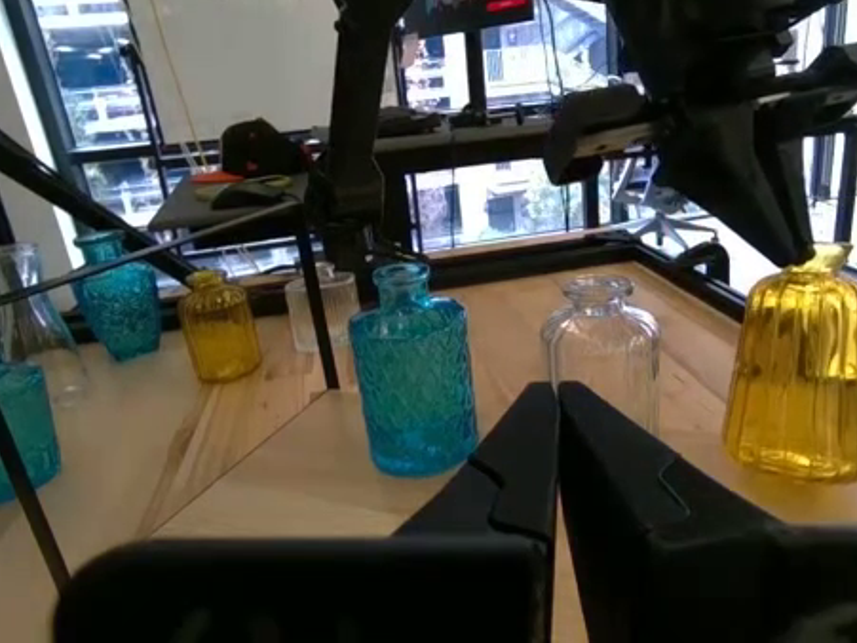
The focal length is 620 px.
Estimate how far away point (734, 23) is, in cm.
26.9
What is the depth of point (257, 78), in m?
3.05
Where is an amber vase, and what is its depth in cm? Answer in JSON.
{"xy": [799, 377], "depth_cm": 28.7}
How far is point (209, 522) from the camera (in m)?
0.31
